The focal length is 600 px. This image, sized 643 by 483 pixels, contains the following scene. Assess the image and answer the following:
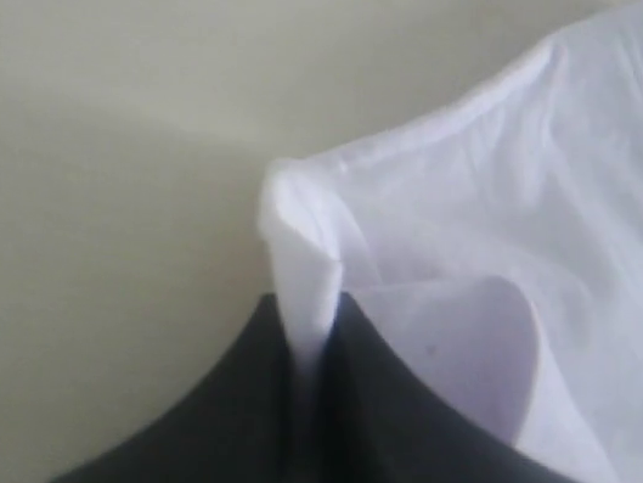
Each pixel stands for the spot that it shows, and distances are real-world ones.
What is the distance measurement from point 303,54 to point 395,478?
13.0 cm

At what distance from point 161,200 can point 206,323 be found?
0.03m

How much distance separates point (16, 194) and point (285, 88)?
7.3cm

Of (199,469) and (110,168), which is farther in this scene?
(110,168)

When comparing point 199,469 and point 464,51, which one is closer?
point 199,469

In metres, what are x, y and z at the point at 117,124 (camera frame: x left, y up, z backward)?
(0.051, 0.029, -0.149)

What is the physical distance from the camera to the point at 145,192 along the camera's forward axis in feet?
0.49

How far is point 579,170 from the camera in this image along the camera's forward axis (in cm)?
18.5

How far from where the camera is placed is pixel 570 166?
18.4 centimetres

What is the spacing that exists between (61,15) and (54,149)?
34 mm

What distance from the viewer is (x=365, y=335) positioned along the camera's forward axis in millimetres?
103

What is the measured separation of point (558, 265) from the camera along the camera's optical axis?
177mm

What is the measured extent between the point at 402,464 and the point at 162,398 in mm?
95

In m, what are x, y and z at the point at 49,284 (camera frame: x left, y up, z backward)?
(0.064, -0.010, -0.141)

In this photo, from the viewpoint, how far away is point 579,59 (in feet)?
0.63

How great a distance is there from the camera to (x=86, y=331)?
143 mm

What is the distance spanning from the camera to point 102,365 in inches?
5.65

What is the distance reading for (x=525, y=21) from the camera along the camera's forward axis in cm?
19.2

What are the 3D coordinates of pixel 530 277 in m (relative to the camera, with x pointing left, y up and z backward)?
(-0.060, -0.010, -0.174)

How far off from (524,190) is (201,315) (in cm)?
10.0
